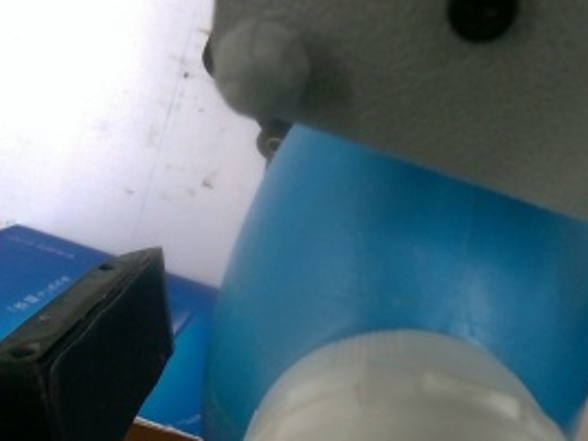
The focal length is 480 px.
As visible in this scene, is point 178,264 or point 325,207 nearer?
point 325,207

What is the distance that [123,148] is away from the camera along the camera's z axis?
356mm

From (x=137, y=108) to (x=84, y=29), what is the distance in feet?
0.199

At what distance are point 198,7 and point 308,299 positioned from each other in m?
0.311

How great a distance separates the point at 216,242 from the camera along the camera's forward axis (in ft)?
1.202

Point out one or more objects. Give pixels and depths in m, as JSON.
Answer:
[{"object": "carton", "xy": [5, 279], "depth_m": 0.291}, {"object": "bottle", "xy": [413, 259], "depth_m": 0.064}]

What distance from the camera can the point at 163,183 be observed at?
359mm

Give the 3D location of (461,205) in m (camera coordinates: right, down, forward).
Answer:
(0.024, -0.002, 0.065)

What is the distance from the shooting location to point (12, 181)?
0.367 metres

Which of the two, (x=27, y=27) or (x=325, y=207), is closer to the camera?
(x=325, y=207)

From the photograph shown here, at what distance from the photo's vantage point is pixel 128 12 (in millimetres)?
334

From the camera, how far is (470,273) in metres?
0.064

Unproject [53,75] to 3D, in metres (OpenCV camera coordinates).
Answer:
(-0.167, -0.101, 0.348)

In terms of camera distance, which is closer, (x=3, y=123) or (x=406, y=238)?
(x=406, y=238)

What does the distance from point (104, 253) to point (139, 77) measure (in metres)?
0.131

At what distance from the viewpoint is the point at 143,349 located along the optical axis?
8.7cm

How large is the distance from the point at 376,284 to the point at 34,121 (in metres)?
0.361

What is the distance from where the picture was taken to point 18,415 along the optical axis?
0.063 m
